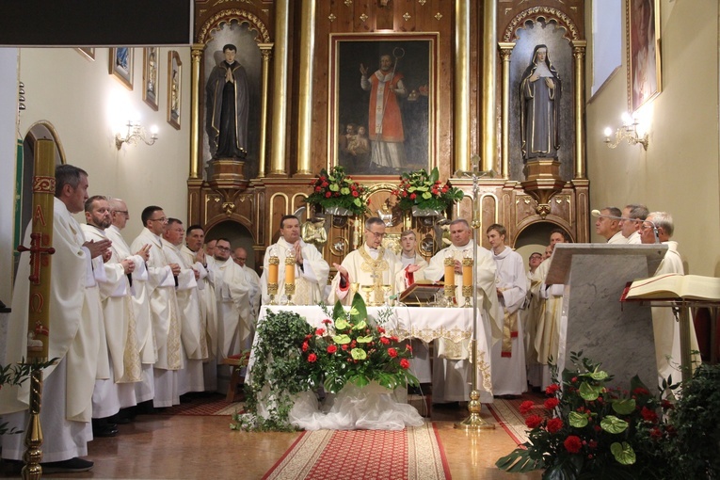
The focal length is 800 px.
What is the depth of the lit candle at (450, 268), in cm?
758.2
